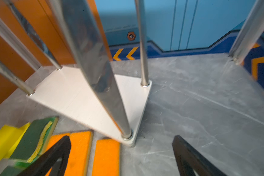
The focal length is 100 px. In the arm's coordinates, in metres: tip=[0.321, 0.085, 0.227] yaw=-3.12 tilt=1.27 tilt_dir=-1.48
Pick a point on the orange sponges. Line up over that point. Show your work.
Orange sponges: at (106, 158)
Going straight down, the gripper lands at: (141, 172)
Offset right in the picture ≈ -0.083 m
Offset up in the picture ≈ 0.028 m
Picture right, in the arm's axes = (cos(yaw), sin(yaw)) = (cos(-3.12), sin(-3.12)) = (-1.000, -0.022)
Picture up, in the arm's axes = (-sin(yaw), cos(yaw)) = (0.022, -1.000)
Move = offset right * picture right + offset up * picture up = -0.083 * (-1.000, -0.022) + 0.028 * (0.022, -1.000) = (0.084, -0.026) m
New position = tip + move = (0.321, 0.085) + (0.084, -0.026) = (0.405, 0.059) m
Distance to move = sqrt(0.084^2 + (-0.026)^2) = 0.088 m
Already lined up (within 0.02 m)? 0.088 >= 0.02, so no
